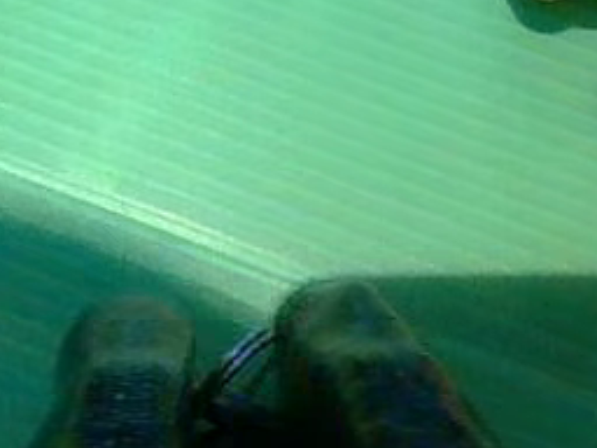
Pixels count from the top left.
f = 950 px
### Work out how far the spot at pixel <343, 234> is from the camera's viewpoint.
4.6 inches

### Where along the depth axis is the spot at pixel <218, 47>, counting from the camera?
5.0 inches

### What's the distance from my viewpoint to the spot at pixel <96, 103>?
4.8 inches

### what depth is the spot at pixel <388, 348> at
3.4 inches

